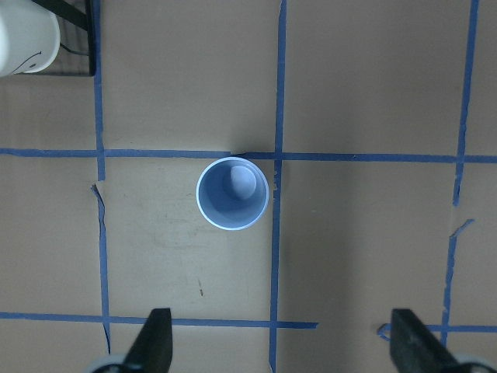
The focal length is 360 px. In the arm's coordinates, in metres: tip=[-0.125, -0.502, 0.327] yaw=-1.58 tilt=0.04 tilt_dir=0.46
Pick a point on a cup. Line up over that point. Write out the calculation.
Cup: at (231, 186)
Going straight down, the gripper lands at: (266, 211)
Offset right in the picture ≈ -0.046 m
Offset up in the picture ≈ 0.036 m
Picture right, in the arm's axes = (cos(yaw), sin(yaw)) = (cos(-1.58), sin(-1.58)) = (-0.009, -1.000)
Picture up, in the arm's axes = (-sin(yaw), cos(yaw)) = (1.000, -0.009)
Move = offset right × picture right + offset up × picture up = -0.046 × (-0.009, -1.000) + 0.036 × (1.000, -0.009) = (0.036, 0.046) m
Target = tip + move = (-0.125, -0.502) + (0.036, 0.046) = (-0.089, -0.456) m
Length of the move = √(0.036² + 0.046²) = 0.058 m
Lined up already (within 0.02 m)? 0.058 ≥ 0.02, so no
